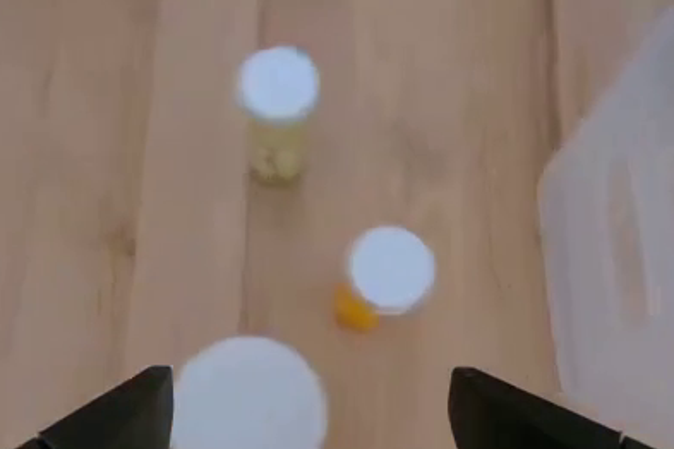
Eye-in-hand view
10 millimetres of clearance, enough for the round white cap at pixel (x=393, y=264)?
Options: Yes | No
No
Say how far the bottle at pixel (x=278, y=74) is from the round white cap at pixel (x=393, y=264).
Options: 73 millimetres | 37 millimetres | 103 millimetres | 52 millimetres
73 millimetres
